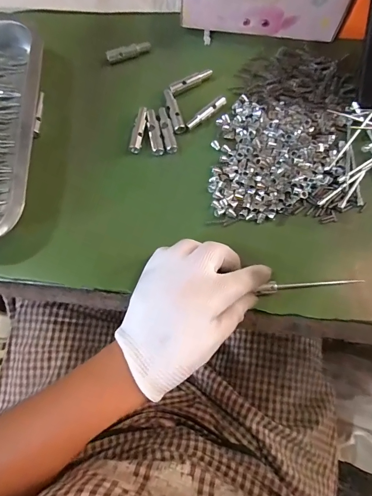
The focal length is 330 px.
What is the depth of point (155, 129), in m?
0.34
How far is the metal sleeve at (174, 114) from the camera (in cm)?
35.5
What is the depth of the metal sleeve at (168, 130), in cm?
34.8
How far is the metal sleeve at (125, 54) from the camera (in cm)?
37.9
